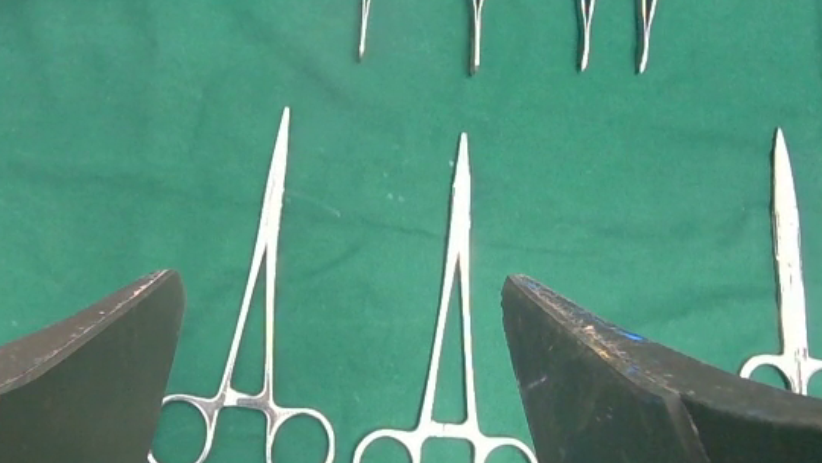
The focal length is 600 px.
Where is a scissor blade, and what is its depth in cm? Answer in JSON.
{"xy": [786, 200], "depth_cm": 27.7}
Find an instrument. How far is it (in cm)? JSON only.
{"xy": [795, 364], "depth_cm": 26.1}
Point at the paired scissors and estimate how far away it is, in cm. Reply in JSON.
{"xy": [227, 395], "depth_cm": 24.0}
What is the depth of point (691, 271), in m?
0.266
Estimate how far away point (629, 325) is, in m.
0.259
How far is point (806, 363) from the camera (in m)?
0.261
